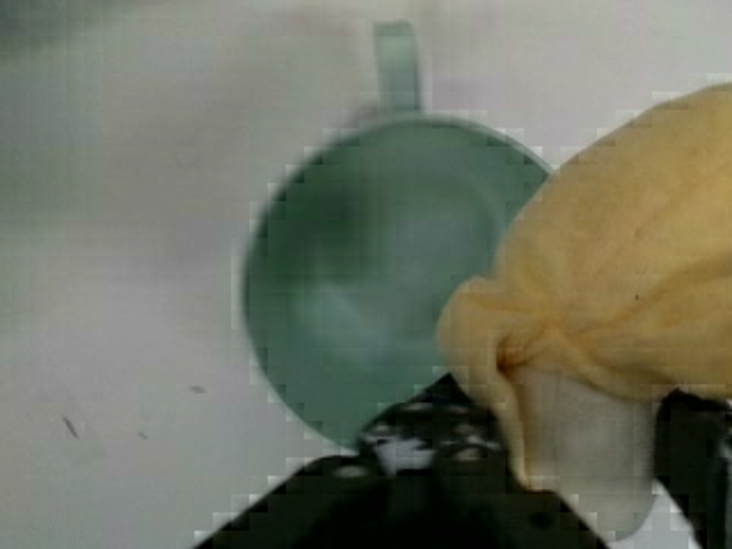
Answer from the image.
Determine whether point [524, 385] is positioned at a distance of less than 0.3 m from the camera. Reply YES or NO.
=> YES
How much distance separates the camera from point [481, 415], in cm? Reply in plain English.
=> The range from the camera to point [481, 415] is 13.1 cm.
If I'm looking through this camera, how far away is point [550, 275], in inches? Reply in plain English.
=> Along the camera's viewing axis, point [550, 275] is 5.5 in out.
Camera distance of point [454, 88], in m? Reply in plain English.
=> Along the camera's viewing axis, point [454, 88] is 0.322 m out.
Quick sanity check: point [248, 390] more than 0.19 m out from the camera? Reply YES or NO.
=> YES
